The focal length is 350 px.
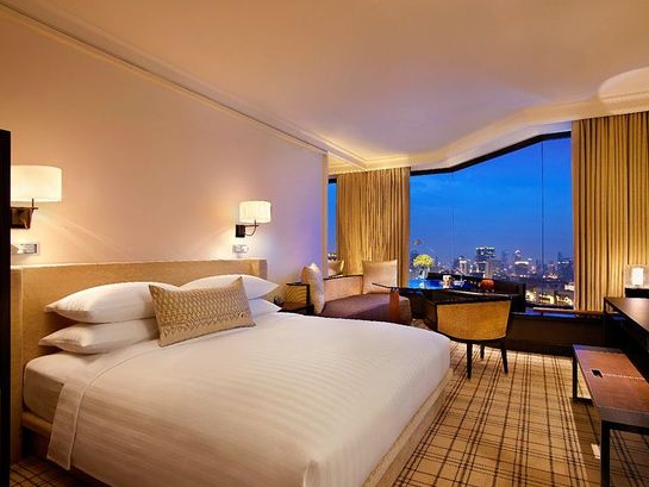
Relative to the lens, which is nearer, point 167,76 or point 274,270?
point 167,76

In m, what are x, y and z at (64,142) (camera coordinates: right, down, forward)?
(-1.72, -0.68, 2.58)

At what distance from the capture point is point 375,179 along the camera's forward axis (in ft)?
21.0

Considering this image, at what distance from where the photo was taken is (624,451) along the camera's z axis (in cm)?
196

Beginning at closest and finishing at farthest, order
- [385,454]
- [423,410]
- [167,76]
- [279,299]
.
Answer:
1. [385,454]
2. [423,410]
3. [167,76]
4. [279,299]

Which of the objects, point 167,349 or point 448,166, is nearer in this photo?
point 167,349

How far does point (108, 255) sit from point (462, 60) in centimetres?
323

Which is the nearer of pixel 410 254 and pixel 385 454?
pixel 385 454

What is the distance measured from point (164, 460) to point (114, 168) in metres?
2.24

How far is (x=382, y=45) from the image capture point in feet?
8.98

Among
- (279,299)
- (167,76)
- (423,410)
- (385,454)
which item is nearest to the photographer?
(385,454)

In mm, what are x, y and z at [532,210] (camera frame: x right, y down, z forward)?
(3030, -485, 4799)

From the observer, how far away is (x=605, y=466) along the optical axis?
1.48 m

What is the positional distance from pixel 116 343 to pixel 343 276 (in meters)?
3.48

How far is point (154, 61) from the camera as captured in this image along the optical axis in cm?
301

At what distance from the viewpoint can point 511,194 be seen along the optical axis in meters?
5.14

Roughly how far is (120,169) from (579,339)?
15.4 feet

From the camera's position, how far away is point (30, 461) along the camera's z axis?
2.15m

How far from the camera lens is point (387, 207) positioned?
6228mm

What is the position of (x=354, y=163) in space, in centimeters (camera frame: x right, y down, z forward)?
(55, -139, 609)

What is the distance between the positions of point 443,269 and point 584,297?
242cm

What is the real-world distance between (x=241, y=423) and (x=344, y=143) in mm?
4707

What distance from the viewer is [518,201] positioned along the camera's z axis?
5.02m
